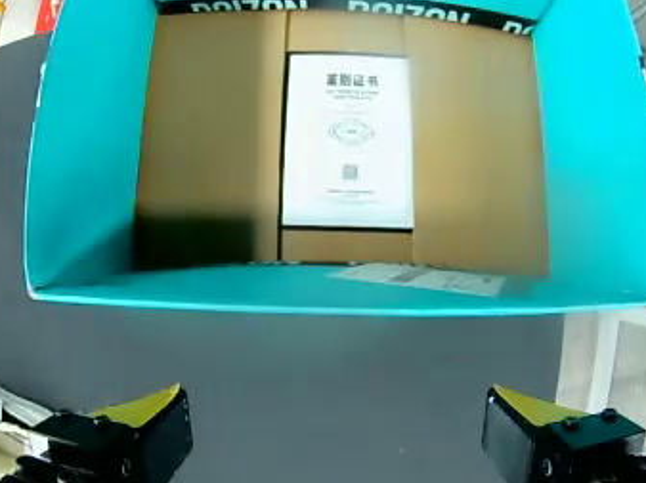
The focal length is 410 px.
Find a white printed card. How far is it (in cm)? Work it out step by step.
Position in the image: (350, 142)
Endpoints: (283, 142), (411, 142)
Size in pixels = 411 - 283 = 128 px
Real size: about 11.4 cm
Depth = focal length * real size / size in pixels = 410 * 11.4 / 128 = 36.5 cm
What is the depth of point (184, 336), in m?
0.35
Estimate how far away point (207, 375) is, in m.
0.35
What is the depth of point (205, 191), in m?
0.34
